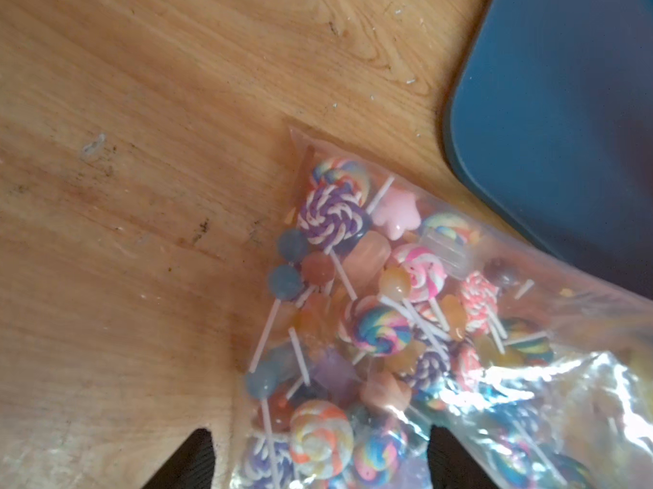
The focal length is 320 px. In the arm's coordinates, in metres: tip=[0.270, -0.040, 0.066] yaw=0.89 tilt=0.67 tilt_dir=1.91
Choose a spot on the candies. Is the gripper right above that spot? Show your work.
Candies: at (371, 327)
Spot straight below the gripper: (279, 400)
Gap right in the picture ≈ 0.037 m
Gap up in the picture ≈ 0.027 m
Picture right, in the arm's axes = (cos(yaw), sin(yaw)) = (cos(0.89), sin(0.89)) = (0.629, 0.777)
Picture up, in the arm's axes = (-sin(yaw), cos(yaw)) = (-0.777, 0.629)
Move = gap right × picture right + gap up × picture up = 0.037 × (0.629, 0.777) + 0.027 × (-0.777, 0.629) = (0.002, 0.046) m
Target = tip + move = (0.270, -0.040) + (0.002, 0.046) = (0.272, 0.006) m
Length of the move = √(0.002² + 0.046²) = 0.046 m
Lined up (within 0.02 m)? 0.046 ≥ 0.02, so no
